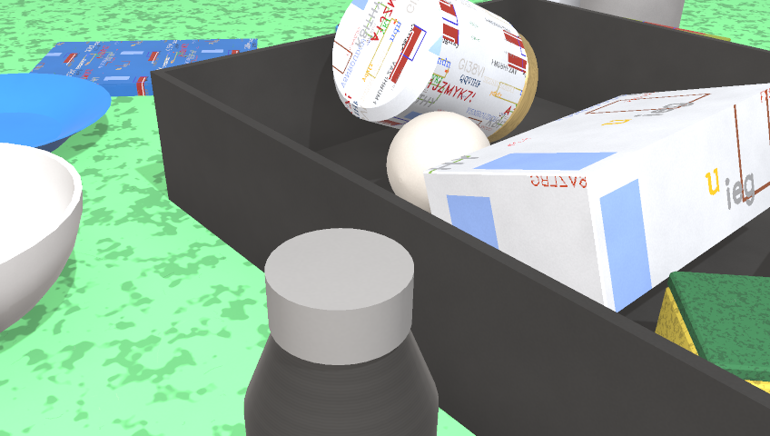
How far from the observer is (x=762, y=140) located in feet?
1.110

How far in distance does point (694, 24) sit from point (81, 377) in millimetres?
725

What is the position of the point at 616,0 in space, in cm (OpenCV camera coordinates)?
(18.5, -17.5, 58.2)

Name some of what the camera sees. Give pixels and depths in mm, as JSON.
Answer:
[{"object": "jar", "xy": [433, 64], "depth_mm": 367}]

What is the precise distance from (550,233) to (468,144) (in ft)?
0.318

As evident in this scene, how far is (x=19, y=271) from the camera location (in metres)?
0.265

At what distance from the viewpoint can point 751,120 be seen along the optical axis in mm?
330

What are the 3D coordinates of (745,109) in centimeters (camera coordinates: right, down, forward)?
(16.2, -4.9, 32.6)

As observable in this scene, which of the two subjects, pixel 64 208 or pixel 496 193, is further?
pixel 64 208

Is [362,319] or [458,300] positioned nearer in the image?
[362,319]

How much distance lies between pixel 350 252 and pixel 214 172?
0.221 metres

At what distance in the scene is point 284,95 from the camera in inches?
17.03

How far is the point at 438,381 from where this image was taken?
0.877 ft

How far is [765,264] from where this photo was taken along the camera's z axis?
357 millimetres

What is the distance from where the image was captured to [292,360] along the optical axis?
0.472ft

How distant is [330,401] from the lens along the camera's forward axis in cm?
14.2

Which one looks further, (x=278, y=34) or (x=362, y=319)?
(x=278, y=34)

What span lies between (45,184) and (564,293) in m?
0.251
